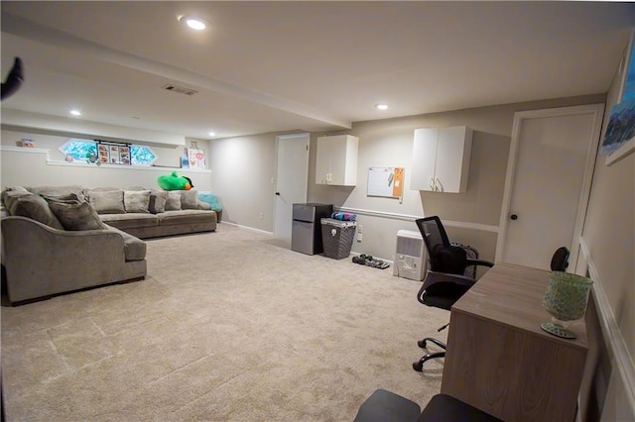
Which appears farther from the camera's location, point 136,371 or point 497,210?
point 497,210

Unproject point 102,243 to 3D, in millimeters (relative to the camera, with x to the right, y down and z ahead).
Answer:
(-2224, 334, 2973)

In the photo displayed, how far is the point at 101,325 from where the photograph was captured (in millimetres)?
2326

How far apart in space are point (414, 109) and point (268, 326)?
3.10m

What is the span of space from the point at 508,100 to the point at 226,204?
19.5 feet

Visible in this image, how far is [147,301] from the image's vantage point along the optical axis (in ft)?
9.14

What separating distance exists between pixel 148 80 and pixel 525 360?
3.47 metres

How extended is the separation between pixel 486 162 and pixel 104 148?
7.02 metres

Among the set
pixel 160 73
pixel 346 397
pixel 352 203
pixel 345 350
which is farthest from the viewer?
pixel 352 203

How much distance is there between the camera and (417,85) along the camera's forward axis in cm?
280

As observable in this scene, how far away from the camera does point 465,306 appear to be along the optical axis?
132 centimetres

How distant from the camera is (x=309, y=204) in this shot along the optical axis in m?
4.93

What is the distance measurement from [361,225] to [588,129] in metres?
2.90

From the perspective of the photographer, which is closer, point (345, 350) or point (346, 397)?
point (346, 397)

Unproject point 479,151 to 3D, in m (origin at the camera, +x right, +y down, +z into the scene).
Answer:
(1.99, -0.74, 3.52)

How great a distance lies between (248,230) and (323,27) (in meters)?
5.22

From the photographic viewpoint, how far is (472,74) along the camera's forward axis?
2480 mm

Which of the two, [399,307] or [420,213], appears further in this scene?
[420,213]

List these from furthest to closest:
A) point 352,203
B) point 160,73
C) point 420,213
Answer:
point 352,203 > point 420,213 > point 160,73

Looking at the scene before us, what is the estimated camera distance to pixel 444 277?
2053mm

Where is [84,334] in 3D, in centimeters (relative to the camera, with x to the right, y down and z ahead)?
(-177, 94, 219)

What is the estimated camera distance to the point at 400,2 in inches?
60.2

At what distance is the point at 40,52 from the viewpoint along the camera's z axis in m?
2.15
